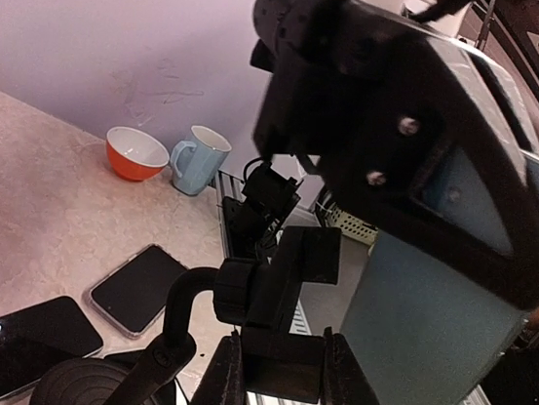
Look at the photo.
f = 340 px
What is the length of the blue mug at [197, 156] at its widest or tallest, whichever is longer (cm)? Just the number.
12.9

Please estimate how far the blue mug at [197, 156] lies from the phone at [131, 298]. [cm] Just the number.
28.9

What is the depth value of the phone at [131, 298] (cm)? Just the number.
34.7

